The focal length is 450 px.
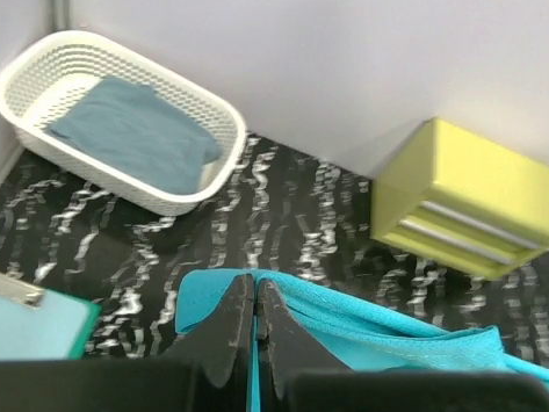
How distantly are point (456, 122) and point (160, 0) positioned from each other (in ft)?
1.747

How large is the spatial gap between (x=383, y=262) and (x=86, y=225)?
0.516 metres

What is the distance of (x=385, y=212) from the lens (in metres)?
0.842

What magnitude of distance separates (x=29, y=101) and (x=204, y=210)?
32.6 centimetres

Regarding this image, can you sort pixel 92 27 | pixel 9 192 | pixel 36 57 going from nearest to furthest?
pixel 9 192 → pixel 36 57 → pixel 92 27

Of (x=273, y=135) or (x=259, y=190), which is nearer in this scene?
(x=259, y=190)

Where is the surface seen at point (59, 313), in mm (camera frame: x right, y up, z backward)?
(-283, -142, -579)

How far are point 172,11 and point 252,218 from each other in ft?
1.168

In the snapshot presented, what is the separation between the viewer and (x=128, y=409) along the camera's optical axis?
3.1 cm

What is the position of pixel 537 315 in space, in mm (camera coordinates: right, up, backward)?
(533, -221, -910)

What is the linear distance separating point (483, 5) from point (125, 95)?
22.38 inches

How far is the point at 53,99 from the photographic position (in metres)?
0.751

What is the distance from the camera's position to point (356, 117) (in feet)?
2.736

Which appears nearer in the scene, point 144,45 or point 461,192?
point 461,192

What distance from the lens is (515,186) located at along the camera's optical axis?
0.776 m

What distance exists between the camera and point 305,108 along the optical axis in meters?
0.835

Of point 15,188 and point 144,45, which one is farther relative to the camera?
point 144,45

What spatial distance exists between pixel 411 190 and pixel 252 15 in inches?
15.08

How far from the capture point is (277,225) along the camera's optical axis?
2.607 ft

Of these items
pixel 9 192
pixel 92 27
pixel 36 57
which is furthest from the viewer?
pixel 92 27

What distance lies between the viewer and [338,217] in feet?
2.808

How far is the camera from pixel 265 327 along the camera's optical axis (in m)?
0.099

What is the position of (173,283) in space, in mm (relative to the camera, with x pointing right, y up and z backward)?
(-150, -116, -664)
